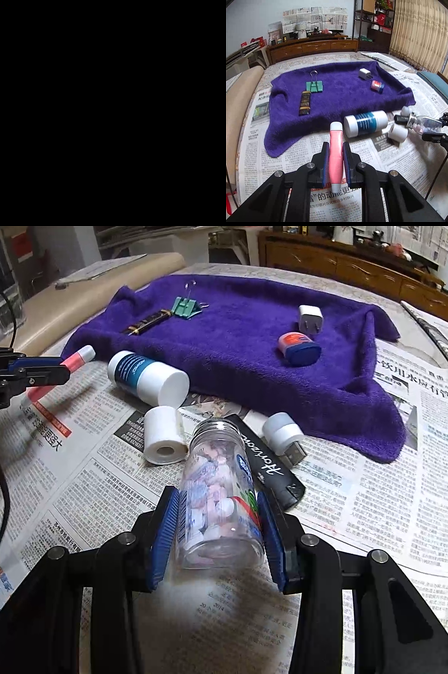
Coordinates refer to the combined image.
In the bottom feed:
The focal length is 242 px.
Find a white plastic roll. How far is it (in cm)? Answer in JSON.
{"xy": [163, 440], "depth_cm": 14.8}
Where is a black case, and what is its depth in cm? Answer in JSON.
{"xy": [268, 467], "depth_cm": 14.5}
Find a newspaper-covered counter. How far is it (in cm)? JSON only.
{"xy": [409, 479], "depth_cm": 13.9}
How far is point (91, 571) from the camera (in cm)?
6.1
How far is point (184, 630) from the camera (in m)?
0.100
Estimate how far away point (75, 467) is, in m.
0.171
